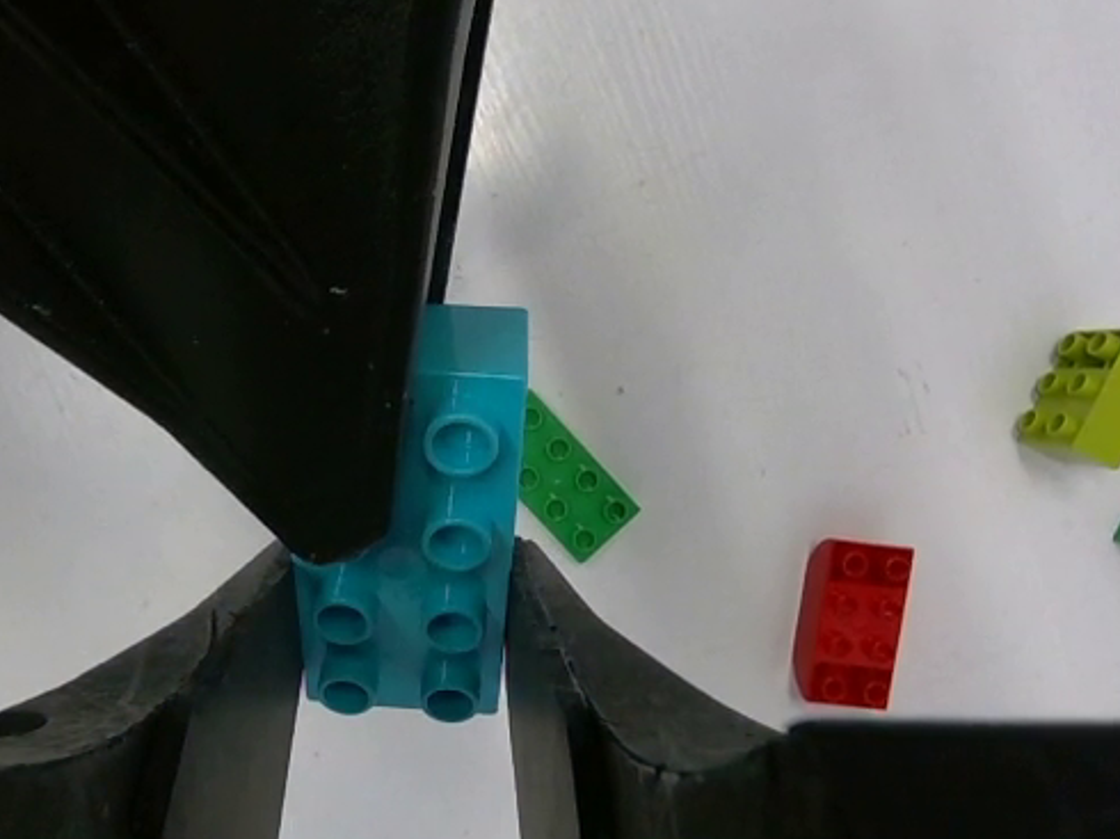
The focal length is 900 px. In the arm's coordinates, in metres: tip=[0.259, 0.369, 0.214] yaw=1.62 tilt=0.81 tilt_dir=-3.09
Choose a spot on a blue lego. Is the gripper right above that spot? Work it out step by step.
Blue lego: pixel (442, 522)
Spot straight below the gripper: (404, 559)
Gap right in the image: about 0.006 m
Gap up in the image: about 0.010 m
Image right, in the arm's axes = (cos(yaw), sin(yaw)) = (cos(1.62), sin(1.62)) = (-0.049, 0.999)
Image up, in the arm's axes = (-sin(yaw), cos(yaw)) = (-0.999, -0.049)
Move = gap right * image right + gap up * image up = 0.006 * (-0.049, 0.999) + 0.010 * (-0.999, -0.049) = (-0.010, 0.006) m
New position = tip + move = (0.259, 0.369) + (-0.010, 0.006) = (0.249, 0.375) m
Distance to move = sqrt((-0.010)^2 + 0.006^2) = 0.012 m
Lined up (within 0.02 m)? 0.012 < 0.02, so yes
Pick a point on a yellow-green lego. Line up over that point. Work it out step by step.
Yellow-green lego: pixel (1086, 392)
Spot straight below the gripper: (404, 559)
Gap right in the image: about 0.238 m
Gap up in the image: about 0.026 m
Image right, in the arm's axes = (cos(yaw), sin(yaw)) = (cos(1.62), sin(1.62)) = (-0.049, 0.999)
Image up, in the arm's axes = (-sin(yaw), cos(yaw)) = (-0.999, -0.049)
Move = gap right * image right + gap up * image up = 0.238 * (-0.049, 0.999) + 0.026 * (-0.999, -0.049) = (-0.038, 0.236) m
New position = tip + move = (0.259, 0.369) + (-0.038, 0.236) = (0.221, 0.605) m
Distance to move = sqrt((-0.038)^2 + 0.236^2) = 0.239 m
Lined up already (within 0.02 m)? 0.239 >= 0.02, so no
